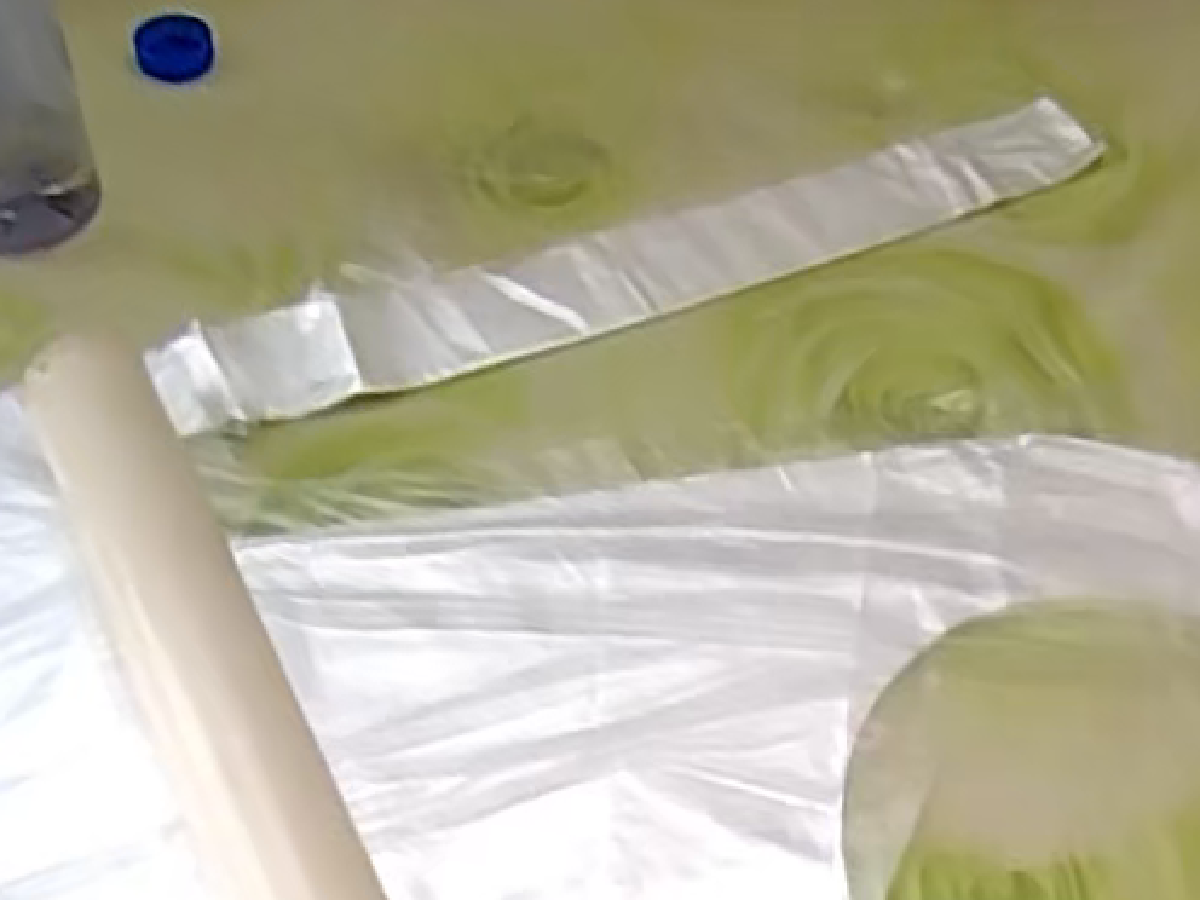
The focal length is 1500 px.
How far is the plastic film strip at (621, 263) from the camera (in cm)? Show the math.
Endpoints: (158, 397), (1095, 147)
Real size ≈ 37.4 cm
Size in pixels = √((1095 − 158)² + (397 − 147)²) = 970 px
Depth = focal length × real size ÷ size in pixels = 1500 × 37.4 ÷ 970 = 57.8 cm
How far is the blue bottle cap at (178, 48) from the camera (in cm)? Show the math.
Endpoints: (132, 48), (215, 48)
Real size ≈ 3.5 cm
Size in pixels = 215 − 132 = 83 px
Depth = focal length × real size ÷ size in pixels = 1500 × 3.5 ÷ 83 = 63.3 cm
